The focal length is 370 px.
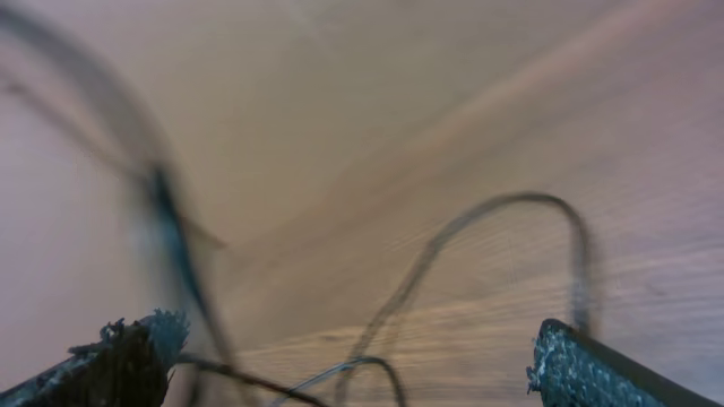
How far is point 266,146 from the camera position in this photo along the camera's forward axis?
0.776m

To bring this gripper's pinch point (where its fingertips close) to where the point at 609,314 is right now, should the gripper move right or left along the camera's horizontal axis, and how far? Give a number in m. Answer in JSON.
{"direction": "right", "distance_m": 0.162}

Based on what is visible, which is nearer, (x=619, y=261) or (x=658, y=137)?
(x=619, y=261)

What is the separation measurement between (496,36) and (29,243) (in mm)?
1008

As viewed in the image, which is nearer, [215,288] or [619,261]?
[619,261]

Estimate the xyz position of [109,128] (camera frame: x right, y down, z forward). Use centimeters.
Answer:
(-59.9, -17.6, 87.3)

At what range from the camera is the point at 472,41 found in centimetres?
53.6

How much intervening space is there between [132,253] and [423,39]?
851mm

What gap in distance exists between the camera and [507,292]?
301 mm

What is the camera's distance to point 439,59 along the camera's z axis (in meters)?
0.566

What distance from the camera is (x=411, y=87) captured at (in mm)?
609

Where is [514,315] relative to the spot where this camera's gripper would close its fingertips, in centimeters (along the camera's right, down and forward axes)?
(12.0, 5.4, 18.8)

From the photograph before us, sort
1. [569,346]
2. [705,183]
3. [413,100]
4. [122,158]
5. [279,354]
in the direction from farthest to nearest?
[122,158] → [413,100] → [279,354] → [705,183] → [569,346]

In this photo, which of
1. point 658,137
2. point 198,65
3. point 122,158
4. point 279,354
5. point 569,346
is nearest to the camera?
point 569,346

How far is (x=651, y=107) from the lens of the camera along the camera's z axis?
32.4 centimetres

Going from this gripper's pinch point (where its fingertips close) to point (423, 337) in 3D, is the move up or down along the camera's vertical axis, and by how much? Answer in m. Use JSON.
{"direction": "down", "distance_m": 0.088}

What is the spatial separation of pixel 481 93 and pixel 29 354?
1011 millimetres

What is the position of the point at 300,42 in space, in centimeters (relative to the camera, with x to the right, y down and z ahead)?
(-9.7, -26.5, 60.9)

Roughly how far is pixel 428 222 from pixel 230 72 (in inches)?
18.92

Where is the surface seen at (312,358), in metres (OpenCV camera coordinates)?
(-0.054, 0.183, 0.425)

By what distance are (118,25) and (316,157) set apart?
1.449 feet

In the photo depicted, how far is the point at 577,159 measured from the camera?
344 mm

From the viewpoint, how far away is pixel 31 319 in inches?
30.14

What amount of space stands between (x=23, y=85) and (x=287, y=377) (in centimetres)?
94.4

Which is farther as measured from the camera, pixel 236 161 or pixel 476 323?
pixel 236 161

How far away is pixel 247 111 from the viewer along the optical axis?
0.732 m

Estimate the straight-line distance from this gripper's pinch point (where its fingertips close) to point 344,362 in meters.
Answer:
0.319
